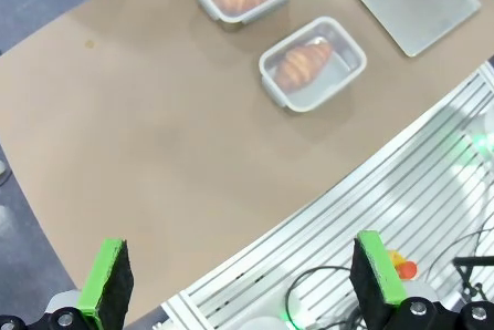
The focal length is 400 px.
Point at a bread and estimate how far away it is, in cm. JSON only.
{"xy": [302, 64], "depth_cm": 73.5}
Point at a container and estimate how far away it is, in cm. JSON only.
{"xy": [346, 62], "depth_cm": 78.0}
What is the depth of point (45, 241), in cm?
147.8
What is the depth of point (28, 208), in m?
1.503
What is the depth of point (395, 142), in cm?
89.9
